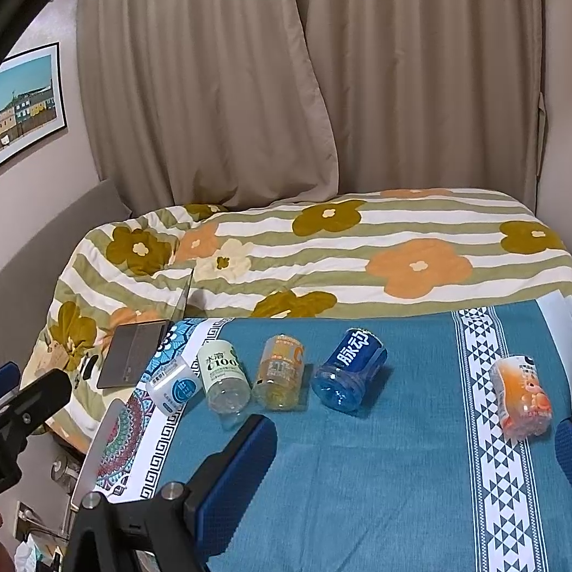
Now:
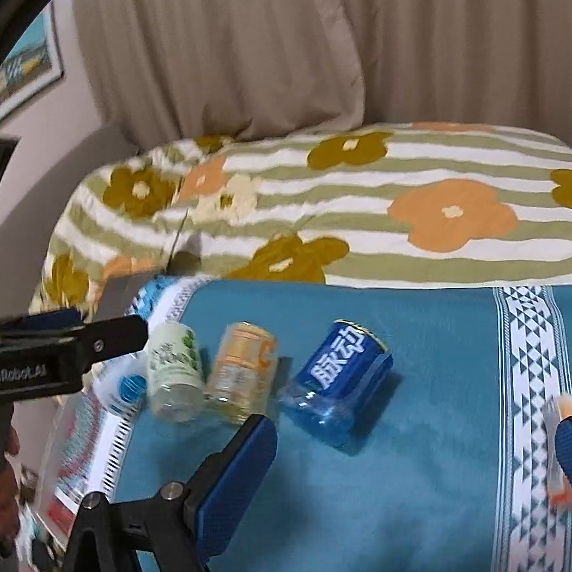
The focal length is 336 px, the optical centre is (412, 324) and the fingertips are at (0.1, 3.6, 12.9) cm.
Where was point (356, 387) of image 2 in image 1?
[366, 365]
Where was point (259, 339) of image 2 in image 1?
[293, 345]
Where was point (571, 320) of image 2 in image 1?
[509, 326]
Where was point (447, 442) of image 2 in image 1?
[427, 404]
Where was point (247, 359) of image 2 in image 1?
[287, 357]
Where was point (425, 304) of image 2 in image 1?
[403, 324]
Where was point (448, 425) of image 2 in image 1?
[427, 393]
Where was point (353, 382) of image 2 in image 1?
[364, 361]
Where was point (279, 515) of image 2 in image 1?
[312, 469]
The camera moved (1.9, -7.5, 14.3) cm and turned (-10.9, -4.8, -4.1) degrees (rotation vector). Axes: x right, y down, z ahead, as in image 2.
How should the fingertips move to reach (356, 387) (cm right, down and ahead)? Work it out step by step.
In image 1: (366, 365)
Lens distortion: small
Without the rotation = (366, 365) rotated by (10.9, 4.8, 4.1) degrees = (394, 298)
Parallax in y = 298 - 387 = -89 px
Pixels from centre = 298 - 324 = -26 px
Depth = (focal length * move down - pixels from centre * move ahead) / parallax = (336 * (-7.5) - (-26) * 14.3) / (-89) = (-2520 - (-371.8)) / (-89) = -2148.2 / (-89) = 24.1 cm
Right of the camera ~ -4.2 cm
Down from the camera ~ 4.7 cm
Offset = (right, down, depth) - fingertips = (-4.2, 4.7, 24.1) - (0.1, 3.6, 12.9) = (-4.3, 1.1, 11.2) cm
Between the fingers? no
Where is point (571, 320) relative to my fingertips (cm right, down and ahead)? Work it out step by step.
In image 1: (509, 326)
Lens distortion: significant, but it mostly cancels in the depth
Without the rotation = (509, 326) rotated by (10.9, 4.8, 4.1) degrees = (544, 269)
Parallax in y = 269 - 320 = -51 px
Pixels from centre = 269 - 324 = -55 px
Depth = (focal length * move down - pixels from centre * move ahead) / parallax = (336 * (-7.5) - (-55) * 14.3) / (-51) = (-2520 - (-786.5)) / (-51) = -1733.5 / (-51) = 34.0 cm
Right of the camera ~ 17.6 cm
Down from the camera ~ -0.4 cm
Offset = (right, down, depth) - fingertips = (17.6, -0.4, 34.0) - (0.1, 3.6, 12.9) = (17.5, -4.0, 21.1) cm
Between the fingers? no
